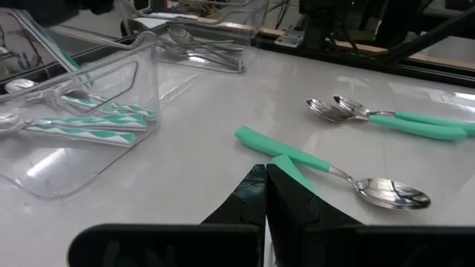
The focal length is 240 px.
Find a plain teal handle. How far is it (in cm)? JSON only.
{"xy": [251, 138], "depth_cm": 27.6}
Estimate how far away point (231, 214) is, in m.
0.062
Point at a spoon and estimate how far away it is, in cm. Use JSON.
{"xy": [387, 193], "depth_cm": 22.1}
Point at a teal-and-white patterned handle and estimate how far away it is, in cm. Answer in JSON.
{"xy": [109, 137], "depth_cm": 26.7}
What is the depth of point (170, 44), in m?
0.500
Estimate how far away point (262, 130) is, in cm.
30.9
